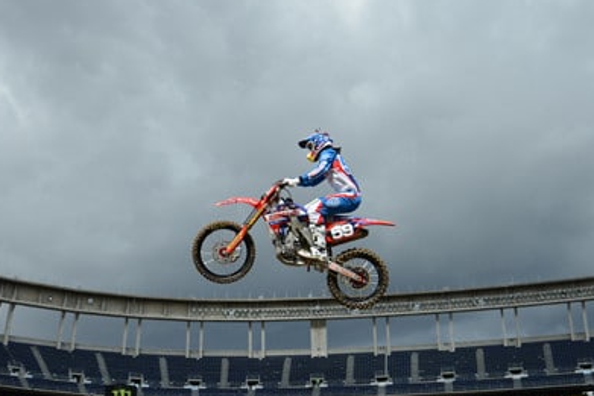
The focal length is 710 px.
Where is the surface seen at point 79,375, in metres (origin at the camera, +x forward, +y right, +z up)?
(52.50, -16.28, -13.33)

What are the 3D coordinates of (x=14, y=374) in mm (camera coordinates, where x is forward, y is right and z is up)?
(49118, -19817, -12374)

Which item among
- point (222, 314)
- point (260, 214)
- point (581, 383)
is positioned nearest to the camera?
point (260, 214)

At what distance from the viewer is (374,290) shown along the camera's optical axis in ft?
39.3

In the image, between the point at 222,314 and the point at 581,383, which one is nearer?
the point at 581,383

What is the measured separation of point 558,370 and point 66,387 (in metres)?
35.2

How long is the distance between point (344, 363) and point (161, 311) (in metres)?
15.3

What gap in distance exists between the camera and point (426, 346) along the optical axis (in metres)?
57.9

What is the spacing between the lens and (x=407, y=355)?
57.0 m

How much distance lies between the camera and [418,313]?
5505 centimetres

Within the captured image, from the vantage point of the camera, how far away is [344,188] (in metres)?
11.6

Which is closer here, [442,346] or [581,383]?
[581,383]

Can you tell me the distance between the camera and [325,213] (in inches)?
456

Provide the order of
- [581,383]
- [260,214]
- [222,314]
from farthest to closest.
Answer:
[222,314], [581,383], [260,214]

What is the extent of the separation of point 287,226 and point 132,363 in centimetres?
4832

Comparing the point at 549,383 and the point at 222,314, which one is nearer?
the point at 549,383

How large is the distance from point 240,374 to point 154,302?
8.99 m

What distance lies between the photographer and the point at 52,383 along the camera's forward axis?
49.7m

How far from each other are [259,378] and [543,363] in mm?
21412

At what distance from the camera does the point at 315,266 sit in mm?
11675

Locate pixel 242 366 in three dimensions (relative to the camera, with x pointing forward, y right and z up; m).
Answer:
(57.17, -4.46, -13.74)

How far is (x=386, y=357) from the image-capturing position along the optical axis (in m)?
55.5

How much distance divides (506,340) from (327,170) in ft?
163
